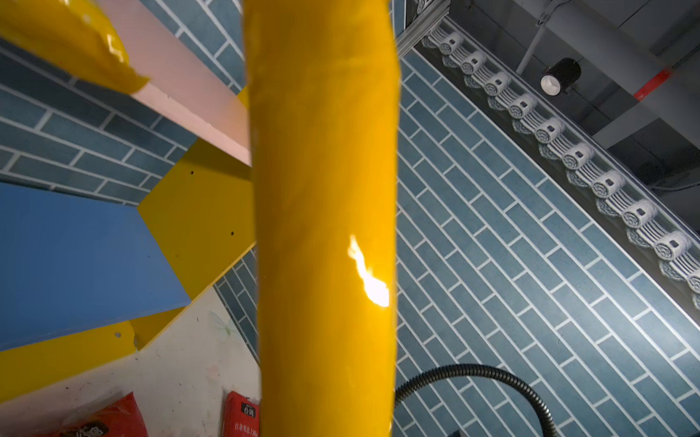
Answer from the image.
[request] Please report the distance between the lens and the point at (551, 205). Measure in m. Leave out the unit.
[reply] 0.671
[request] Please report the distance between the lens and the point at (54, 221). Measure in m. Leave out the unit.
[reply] 0.321
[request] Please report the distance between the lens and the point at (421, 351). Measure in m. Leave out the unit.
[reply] 0.683
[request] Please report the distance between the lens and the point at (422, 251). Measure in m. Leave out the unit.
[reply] 0.715
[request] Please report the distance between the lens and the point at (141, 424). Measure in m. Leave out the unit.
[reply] 0.346
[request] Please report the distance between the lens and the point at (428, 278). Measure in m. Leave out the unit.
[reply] 0.704
